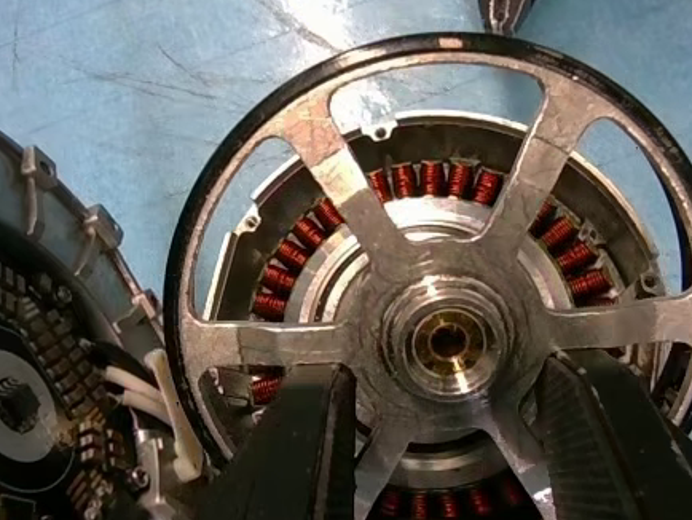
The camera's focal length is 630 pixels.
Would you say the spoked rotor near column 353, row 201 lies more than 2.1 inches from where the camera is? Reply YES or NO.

YES.

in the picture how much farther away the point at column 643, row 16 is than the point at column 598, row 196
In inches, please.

2.1 inches.

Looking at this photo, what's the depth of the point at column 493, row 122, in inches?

4.1 inches.

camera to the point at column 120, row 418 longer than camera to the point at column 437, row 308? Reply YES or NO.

YES.

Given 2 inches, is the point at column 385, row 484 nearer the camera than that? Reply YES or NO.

NO.

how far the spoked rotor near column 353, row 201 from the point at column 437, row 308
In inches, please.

0.8 inches.

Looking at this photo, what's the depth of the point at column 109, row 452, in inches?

4.2 inches.

